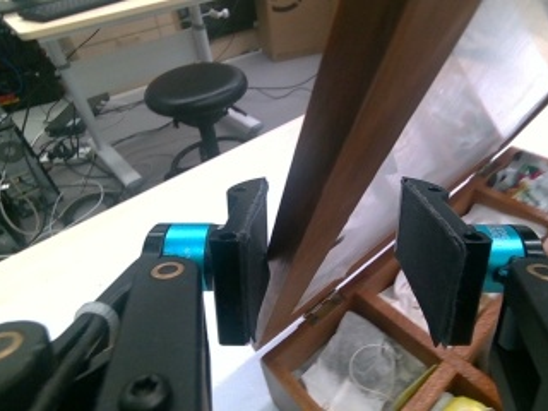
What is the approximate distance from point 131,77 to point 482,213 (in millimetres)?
1704

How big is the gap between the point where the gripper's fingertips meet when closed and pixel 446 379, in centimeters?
10.4

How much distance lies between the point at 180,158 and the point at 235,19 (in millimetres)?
1466

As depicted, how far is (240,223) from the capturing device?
3.20 inches

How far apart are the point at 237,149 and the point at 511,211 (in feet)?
1.033

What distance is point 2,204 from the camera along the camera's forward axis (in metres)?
1.289

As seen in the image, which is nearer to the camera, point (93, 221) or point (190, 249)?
point (190, 249)

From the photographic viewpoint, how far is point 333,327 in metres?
0.199

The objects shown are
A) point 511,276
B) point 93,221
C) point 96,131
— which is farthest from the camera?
point 96,131

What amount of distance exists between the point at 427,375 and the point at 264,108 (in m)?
1.848

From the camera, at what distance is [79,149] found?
1.762m

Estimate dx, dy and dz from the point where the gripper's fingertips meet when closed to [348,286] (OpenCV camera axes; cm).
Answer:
(2.4, 3.8, 9.4)

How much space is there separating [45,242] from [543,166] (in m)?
0.433

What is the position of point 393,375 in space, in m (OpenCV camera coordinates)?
(0.057, 0.082, 0.173)

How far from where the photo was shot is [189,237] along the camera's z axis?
0.274ft

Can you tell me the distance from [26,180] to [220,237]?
5.234 ft

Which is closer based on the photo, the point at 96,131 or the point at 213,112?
the point at 213,112

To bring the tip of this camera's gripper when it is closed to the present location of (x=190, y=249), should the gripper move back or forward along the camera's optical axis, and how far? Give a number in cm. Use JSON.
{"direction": "back", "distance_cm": 3.1}

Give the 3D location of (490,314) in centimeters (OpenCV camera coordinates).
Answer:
(11.3, 5.7, 18.5)

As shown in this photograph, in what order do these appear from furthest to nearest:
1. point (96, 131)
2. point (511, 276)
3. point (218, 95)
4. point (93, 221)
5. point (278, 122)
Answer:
point (278, 122)
point (96, 131)
point (218, 95)
point (93, 221)
point (511, 276)

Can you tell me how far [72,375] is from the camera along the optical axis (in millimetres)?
57

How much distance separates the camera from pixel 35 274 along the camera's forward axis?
1.074 ft

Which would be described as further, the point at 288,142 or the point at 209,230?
the point at 288,142

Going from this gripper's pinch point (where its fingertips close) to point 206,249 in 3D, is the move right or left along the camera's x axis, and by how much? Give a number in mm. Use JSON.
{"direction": "left", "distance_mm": 32}

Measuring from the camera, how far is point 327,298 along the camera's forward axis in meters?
0.203

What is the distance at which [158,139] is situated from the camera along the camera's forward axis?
70.47 inches

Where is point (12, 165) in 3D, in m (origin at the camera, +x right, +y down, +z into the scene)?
(-0.910, -0.141, 1.362)
